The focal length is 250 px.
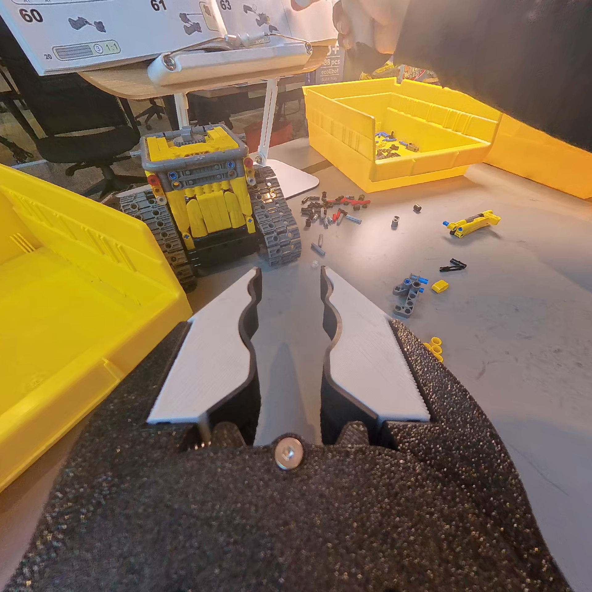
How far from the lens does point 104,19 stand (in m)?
0.206

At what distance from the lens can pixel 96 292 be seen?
0.259 m

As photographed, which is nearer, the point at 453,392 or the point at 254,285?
the point at 453,392

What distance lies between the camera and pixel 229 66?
0.265m

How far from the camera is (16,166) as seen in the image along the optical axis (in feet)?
7.895

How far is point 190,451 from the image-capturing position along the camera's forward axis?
0.176 ft

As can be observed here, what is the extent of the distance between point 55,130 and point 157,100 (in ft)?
7.540

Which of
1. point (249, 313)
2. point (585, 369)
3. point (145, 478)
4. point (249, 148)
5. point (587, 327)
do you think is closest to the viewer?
point (145, 478)

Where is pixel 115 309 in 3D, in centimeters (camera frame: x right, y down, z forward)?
(-17.6, 1.3, 24.2)

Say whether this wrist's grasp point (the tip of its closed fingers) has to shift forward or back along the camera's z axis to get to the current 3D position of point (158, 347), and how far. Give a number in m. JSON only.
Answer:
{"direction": "back", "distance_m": 0.070}

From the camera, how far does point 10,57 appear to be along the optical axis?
51.66 inches

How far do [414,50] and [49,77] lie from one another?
2.202 meters

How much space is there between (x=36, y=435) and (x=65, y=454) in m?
0.038

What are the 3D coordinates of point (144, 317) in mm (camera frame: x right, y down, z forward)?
(-105, 15, 171)

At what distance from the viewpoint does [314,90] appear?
19.61 inches

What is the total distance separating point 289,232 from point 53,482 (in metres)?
0.255

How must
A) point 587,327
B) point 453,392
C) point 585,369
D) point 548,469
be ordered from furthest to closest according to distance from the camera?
1. point 587,327
2. point 585,369
3. point 548,469
4. point 453,392

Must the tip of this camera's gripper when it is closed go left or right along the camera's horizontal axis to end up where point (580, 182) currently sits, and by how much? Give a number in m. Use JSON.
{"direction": "right", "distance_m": 0.402}

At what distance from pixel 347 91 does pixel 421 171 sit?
29.1cm

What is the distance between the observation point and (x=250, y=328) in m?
0.104

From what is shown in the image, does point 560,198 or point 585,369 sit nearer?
point 585,369

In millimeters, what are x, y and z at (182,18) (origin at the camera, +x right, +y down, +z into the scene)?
(-105, -257, 229)

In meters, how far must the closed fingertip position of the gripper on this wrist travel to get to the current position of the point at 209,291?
0.139

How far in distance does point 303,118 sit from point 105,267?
92.99 inches

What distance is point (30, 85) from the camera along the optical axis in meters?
1.413

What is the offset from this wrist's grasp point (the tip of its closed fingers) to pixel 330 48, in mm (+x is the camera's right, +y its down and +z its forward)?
(68, -472, 336)

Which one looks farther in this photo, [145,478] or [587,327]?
[587,327]
